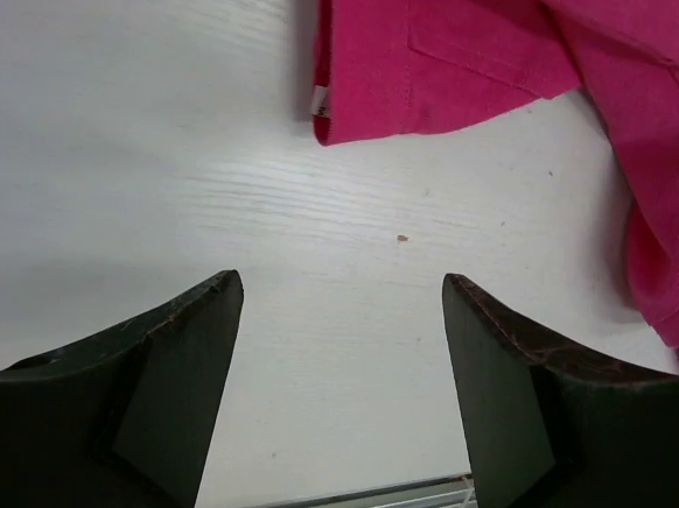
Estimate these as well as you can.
Robot, how far are your fingertips from the pink trousers seen at <459, 41>? Report lengths in centimeters. A rough figure will do. Format: JSON
Answer: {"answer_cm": 12}
Robot, how far are your fingertips from the small white tag seen at <321, 101>? Report lengths in centimeters. A rough figure will do. Format: JSON
Answer: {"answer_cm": 8}
